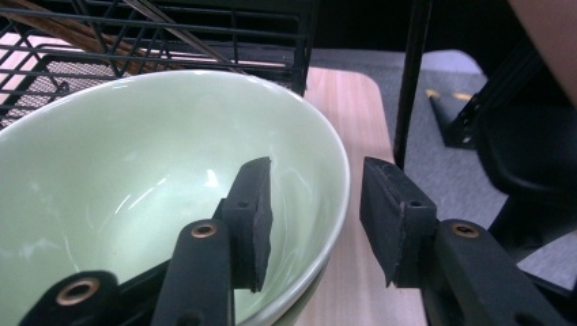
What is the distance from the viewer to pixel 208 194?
187mm

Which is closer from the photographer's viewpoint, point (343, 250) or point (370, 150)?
point (343, 250)

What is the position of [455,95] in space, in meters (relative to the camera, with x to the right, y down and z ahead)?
(0.749, -0.303, 1.324)

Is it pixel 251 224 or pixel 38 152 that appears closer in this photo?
pixel 251 224

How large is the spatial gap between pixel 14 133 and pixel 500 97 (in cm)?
125.2

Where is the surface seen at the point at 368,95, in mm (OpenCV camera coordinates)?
(80, -68, 300)

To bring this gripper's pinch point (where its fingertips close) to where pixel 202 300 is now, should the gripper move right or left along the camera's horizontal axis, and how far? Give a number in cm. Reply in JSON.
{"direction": "left", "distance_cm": 2.4}

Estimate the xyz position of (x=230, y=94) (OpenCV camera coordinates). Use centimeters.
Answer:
(-3.6, -4.2, 18.0)

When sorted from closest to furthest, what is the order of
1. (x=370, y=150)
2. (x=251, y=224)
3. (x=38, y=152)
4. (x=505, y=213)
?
(x=251, y=224) < (x=38, y=152) < (x=370, y=150) < (x=505, y=213)

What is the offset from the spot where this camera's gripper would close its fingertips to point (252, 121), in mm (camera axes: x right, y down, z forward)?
(-33, -33, 72)

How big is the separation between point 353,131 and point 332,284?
13.7cm

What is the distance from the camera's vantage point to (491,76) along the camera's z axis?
1.041 metres

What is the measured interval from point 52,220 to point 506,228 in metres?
0.385

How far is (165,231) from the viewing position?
17.3 centimetres

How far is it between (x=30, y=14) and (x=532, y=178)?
318mm

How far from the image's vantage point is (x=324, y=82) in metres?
0.304

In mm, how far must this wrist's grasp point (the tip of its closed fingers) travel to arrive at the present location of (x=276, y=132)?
73

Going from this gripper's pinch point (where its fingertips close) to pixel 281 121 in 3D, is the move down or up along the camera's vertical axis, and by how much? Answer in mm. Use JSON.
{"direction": "up", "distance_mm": 32}

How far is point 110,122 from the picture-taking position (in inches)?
6.40

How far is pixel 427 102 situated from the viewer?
50.85 inches

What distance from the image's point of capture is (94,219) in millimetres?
165

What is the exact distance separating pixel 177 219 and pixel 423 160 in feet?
3.536

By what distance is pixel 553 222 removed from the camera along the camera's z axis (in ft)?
0.879

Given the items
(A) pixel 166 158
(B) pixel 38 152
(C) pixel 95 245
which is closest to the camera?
(B) pixel 38 152

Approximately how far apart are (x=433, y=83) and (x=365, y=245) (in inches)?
54.69

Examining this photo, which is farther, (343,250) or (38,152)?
(343,250)

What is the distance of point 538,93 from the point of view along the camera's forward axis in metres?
0.952
